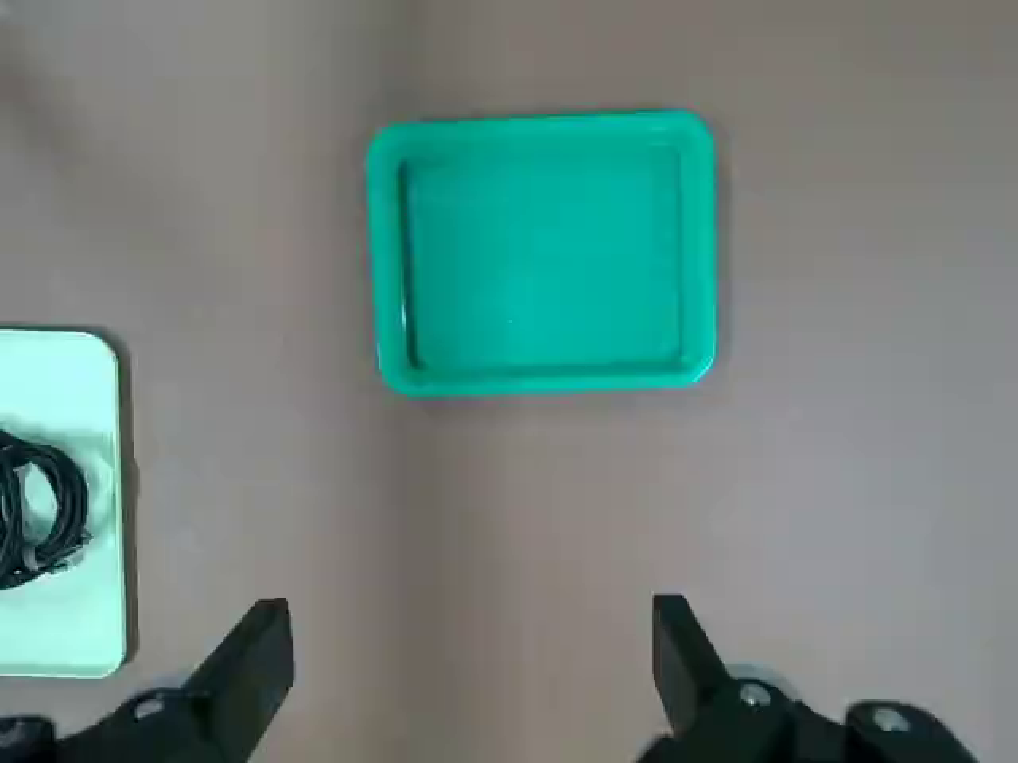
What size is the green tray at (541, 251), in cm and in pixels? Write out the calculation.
Real size ~ 33.7 cm
Edge pixels: (373, 262), (718, 247)
Size in pixels = sqrt((718 - 373)**2 + (262 - 247)**2) = 345 px
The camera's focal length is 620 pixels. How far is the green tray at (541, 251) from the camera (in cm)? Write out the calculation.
Distance from the camera = focal length * real size / size in pixels = 620 * 33.7 / 345 = 60.6 cm
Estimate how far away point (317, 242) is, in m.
0.627
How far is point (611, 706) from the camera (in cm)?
66.7
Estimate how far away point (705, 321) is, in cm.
60.4
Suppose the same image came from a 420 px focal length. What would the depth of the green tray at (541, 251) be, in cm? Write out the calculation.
Distance from the camera = focal length * real size / size in pixels = 420 * 33.7 / 345 = 41.0 cm
